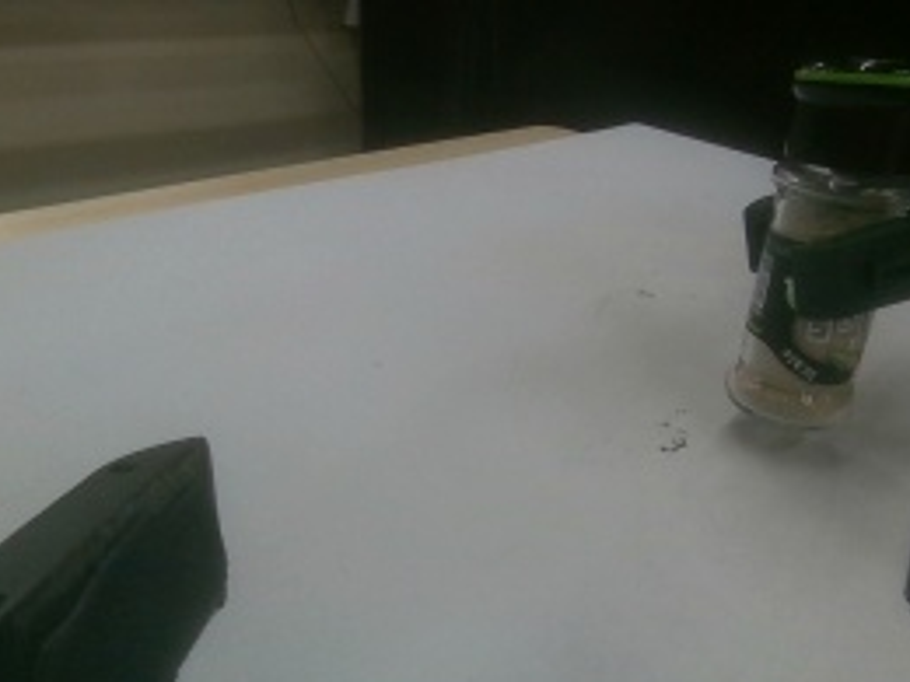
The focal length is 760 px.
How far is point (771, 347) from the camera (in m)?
0.241
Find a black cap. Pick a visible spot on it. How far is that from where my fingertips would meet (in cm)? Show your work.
Where the fingertips would meet: pixel (551, 470), depth: about 11.4 cm
Black cap: pixel (869, 103), depth: about 20.3 cm
Forward = object depth - fingertip depth = 20.3 - 11.4 = 8.9 cm
Right of the fingertips: about 9.3 cm
Down from the fingertips: about -9.3 cm
Distance = sqrt(forward^2 + right^2 + down^2) = sqrt(8.9^2 + 9.3^2 + (-9.3)^2) = 15.9 cm
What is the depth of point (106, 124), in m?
1.386
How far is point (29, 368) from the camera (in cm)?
27.1
